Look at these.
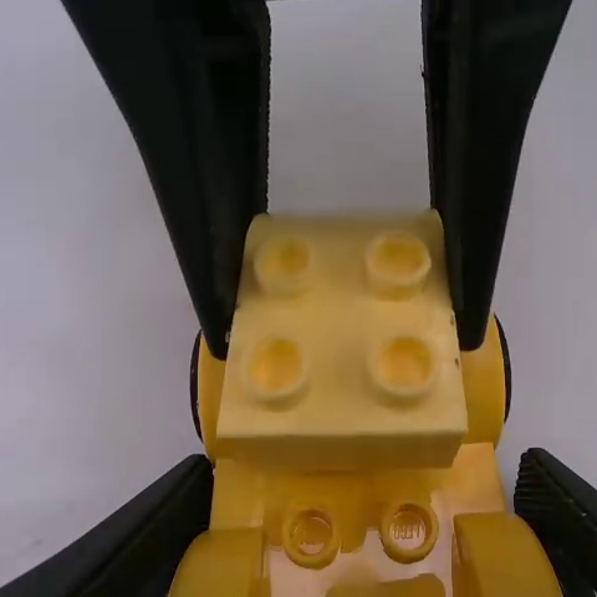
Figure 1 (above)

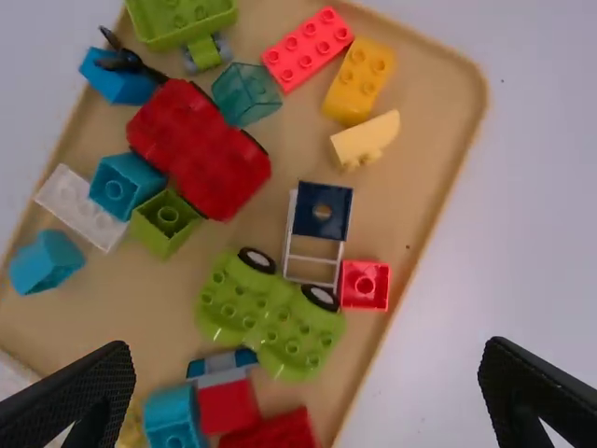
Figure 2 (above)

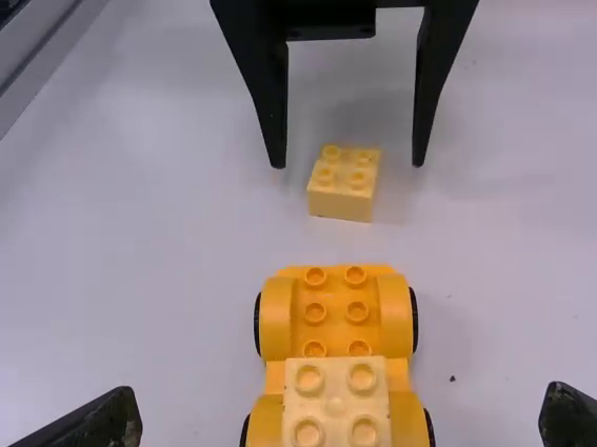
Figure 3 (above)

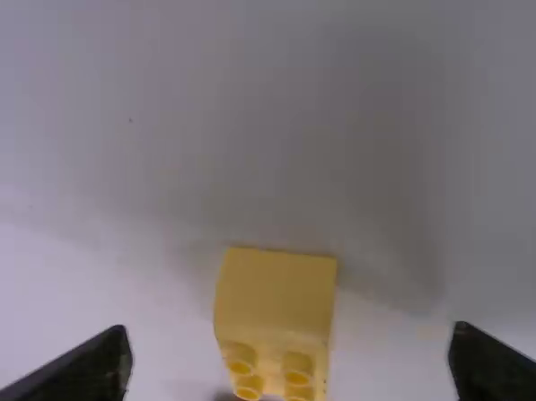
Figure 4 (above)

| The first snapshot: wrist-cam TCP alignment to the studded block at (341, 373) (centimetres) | 0.4 left; 3.3 up |
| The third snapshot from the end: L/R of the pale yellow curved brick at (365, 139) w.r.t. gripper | right |
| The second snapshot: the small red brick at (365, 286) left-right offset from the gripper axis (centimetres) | 3.9 right |
